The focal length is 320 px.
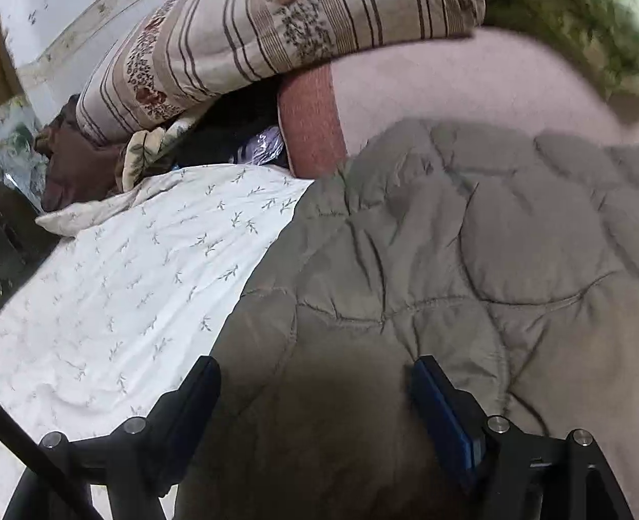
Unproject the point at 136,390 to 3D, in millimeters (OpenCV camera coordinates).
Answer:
(-162, 113, 227)

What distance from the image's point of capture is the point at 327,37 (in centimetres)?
36.8

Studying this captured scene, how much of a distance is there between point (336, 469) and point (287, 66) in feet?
1.607

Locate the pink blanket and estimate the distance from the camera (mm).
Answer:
[463, 82], 358 mm

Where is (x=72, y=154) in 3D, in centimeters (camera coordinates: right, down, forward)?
(-48.6, -21.5, 45.5)

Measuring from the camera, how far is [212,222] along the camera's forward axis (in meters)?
0.406

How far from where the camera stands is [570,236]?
118mm

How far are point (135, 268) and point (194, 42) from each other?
35.0 centimetres

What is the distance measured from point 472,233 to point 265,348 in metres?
0.110

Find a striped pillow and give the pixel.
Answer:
(268, 25)

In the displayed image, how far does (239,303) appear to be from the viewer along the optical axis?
0.173m

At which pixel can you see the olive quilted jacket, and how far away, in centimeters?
[499, 267], 11.9 centimeters

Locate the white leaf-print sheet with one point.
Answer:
(140,282)

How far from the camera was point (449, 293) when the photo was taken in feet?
0.400

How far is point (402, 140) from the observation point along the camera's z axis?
209 millimetres

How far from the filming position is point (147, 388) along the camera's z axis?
228 mm

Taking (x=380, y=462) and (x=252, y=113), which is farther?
(x=252, y=113)

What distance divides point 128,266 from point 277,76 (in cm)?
38.3

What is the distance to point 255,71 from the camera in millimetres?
412

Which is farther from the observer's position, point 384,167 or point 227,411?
point 384,167

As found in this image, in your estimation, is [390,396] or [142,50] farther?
[142,50]
